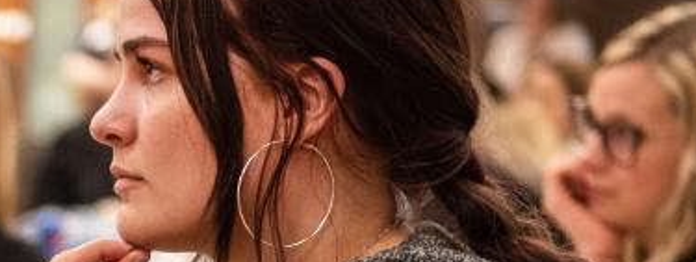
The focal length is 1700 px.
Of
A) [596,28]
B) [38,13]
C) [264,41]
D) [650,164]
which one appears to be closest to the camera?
[264,41]

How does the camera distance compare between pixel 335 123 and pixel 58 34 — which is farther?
pixel 58 34

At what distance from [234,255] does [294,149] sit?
125 mm

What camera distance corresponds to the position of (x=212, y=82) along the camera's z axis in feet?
4.47

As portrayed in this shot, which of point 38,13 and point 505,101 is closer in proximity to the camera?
point 505,101

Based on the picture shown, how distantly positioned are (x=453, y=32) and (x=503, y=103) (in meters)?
4.23

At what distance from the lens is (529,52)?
7373mm

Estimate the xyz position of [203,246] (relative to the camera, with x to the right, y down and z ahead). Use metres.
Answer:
(-0.12, 0.10, 1.44)

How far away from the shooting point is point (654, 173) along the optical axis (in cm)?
269

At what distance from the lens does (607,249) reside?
2735mm

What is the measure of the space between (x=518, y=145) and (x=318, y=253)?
336 cm

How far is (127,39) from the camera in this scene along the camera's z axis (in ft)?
4.63

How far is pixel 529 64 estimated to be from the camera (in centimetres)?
684

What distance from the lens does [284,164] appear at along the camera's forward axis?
4.55ft

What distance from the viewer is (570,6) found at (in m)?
7.51

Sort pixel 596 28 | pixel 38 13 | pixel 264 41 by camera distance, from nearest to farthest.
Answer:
pixel 264 41 → pixel 596 28 → pixel 38 13

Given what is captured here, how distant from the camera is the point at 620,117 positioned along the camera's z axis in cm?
269

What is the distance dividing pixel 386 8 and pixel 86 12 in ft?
29.0

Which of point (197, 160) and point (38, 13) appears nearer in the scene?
point (197, 160)

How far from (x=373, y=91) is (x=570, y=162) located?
1.42 m

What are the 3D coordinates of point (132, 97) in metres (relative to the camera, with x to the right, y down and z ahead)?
(-0.18, -0.03, 1.41)

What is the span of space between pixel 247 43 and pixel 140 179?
0.49ft

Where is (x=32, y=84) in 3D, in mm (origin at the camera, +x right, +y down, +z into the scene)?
(-1918, -284, 10243)
